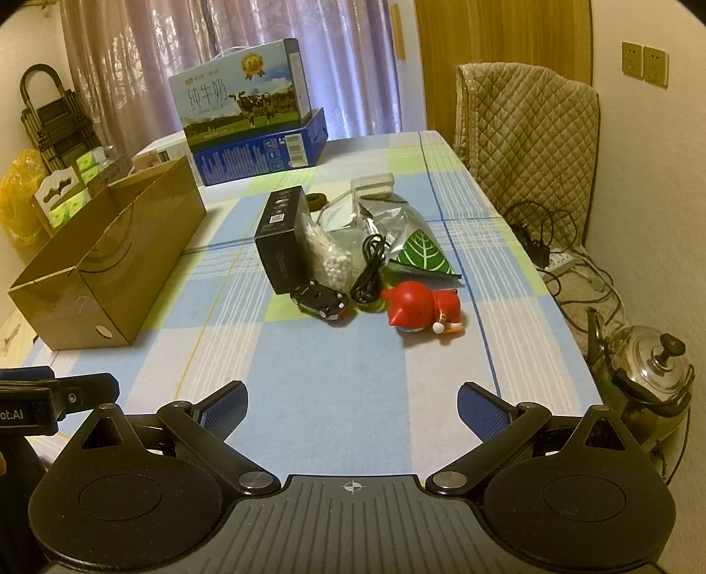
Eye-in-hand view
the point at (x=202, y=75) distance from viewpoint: 0.513 meters.
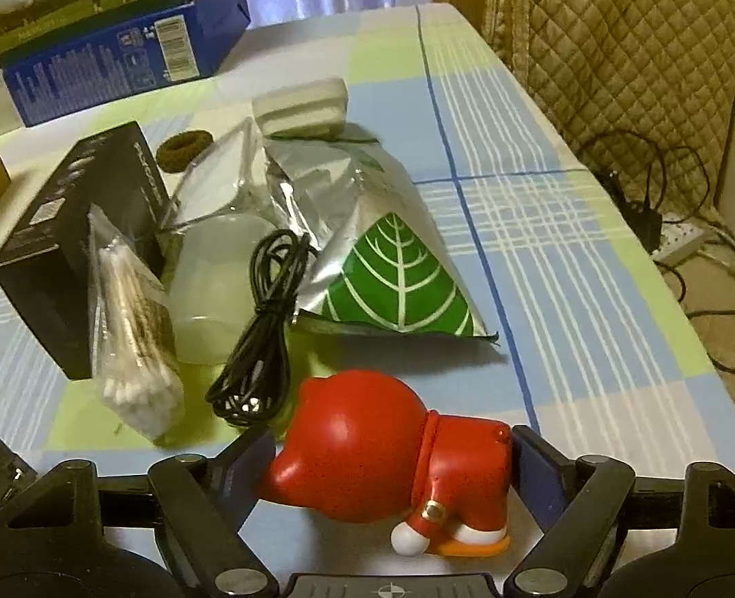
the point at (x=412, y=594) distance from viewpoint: 0.054 meters.
